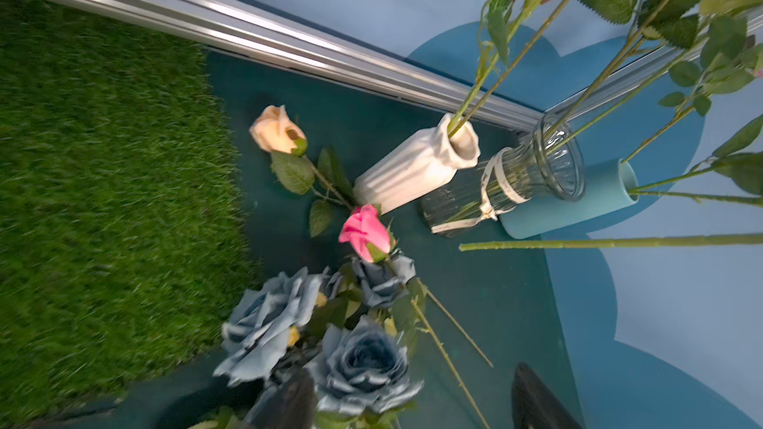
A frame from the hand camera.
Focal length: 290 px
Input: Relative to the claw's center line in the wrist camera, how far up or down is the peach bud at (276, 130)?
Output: Up 0.5 inches.
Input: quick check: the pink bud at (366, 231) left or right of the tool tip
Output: Left.
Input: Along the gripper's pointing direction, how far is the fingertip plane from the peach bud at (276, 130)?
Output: 9.5 inches.
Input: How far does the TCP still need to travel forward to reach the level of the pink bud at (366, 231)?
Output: 7.3 inches.
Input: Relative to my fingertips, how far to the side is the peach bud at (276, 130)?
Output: Left 5.6 inches.
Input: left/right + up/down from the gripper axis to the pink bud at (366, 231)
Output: Left 1.8 inches and down 2.6 inches.
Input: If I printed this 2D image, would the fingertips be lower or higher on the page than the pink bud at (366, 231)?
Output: Lower.
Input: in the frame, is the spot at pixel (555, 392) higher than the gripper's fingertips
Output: No.
